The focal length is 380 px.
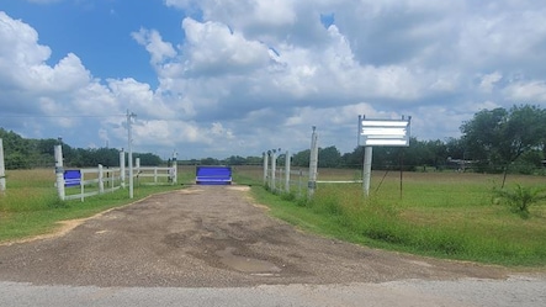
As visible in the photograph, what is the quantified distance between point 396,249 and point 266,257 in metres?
2.64

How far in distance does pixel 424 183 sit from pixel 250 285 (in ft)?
92.8

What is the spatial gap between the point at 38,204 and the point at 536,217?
15865 millimetres

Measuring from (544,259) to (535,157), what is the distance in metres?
77.4

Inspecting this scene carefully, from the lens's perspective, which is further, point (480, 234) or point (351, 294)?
point (480, 234)

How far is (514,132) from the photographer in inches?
3091

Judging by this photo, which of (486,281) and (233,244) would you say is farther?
(233,244)

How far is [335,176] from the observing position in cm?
2335

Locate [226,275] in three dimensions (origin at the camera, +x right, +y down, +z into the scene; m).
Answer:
(-0.67, 1.72, 5.15)

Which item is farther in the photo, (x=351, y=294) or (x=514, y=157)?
(x=514, y=157)

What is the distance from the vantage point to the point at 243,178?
3671cm

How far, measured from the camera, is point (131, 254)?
6.03 meters

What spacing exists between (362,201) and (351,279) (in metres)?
5.95

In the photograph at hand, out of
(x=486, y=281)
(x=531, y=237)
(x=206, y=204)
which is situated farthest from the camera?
(x=206, y=204)

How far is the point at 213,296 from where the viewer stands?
4.25 m

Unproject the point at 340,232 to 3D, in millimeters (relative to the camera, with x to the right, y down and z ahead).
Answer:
(1545, 1861, 8969)

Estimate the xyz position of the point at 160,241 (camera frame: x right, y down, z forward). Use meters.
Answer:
(-2.23, 1.74, 7.16)

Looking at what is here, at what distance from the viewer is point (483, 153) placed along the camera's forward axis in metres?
81.6

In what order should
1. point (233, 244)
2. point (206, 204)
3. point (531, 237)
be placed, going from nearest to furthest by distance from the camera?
point (233, 244) < point (531, 237) < point (206, 204)

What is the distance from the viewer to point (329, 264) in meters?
6.02

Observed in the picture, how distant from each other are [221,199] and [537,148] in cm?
8407

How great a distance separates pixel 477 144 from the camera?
82413 mm

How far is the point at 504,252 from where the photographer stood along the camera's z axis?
7.11 metres
